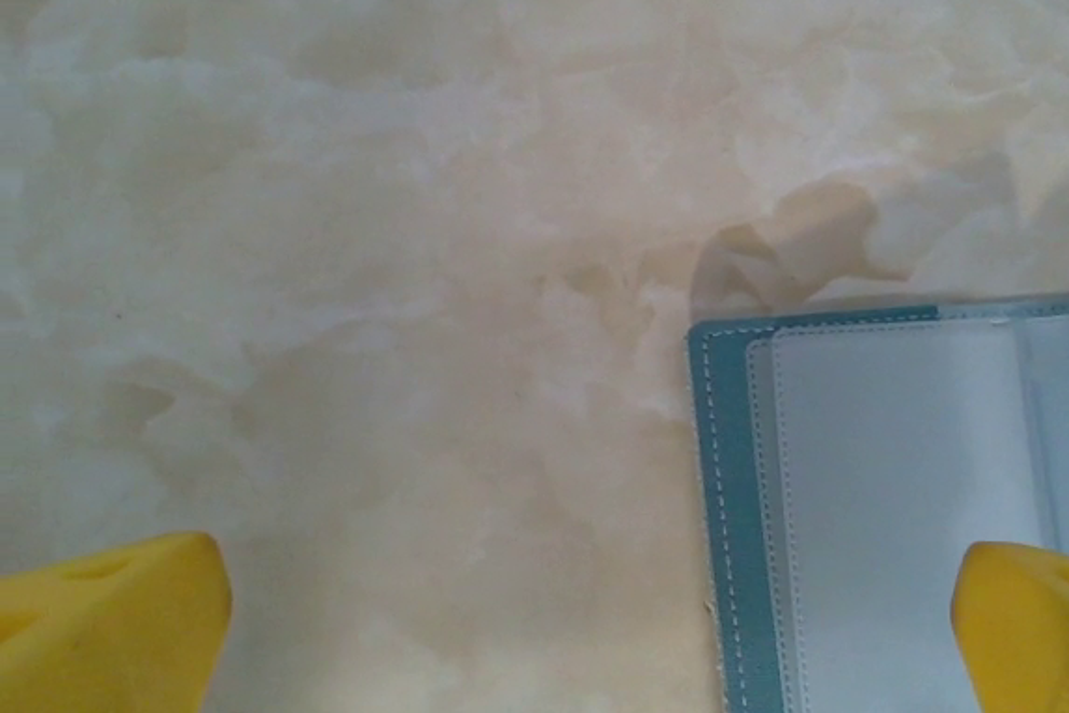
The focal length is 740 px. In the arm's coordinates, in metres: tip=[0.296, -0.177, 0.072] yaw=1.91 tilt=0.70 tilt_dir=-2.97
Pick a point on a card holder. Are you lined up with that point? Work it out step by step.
Card holder: at (877, 441)
Going straight down, the gripper lands at: (549, 541)
Error right in the picture ≈ 0.070 m
Error up in the picture ≈ 0.021 m
Picture right, in the arm's axes = (cos(yaw), sin(yaw)) = (cos(1.91), sin(1.91)) = (-0.333, 0.943)
Picture up, in the arm's axes = (-sin(yaw), cos(yaw)) = (-0.943, -0.333)
Move = error right * picture right + error up * picture up = 0.070 * (-0.333, 0.943) + 0.021 * (-0.943, -0.333) = (-0.043, 0.059) m
Target = tip + move = (0.296, -0.177) + (-0.043, 0.059) = (0.253, -0.118) m
Length of the move = sqrt((-0.043)^2 + 0.059^2) = 0.073 m
Lined up (within 0.02 m)? 0.073 >= 0.02, so no
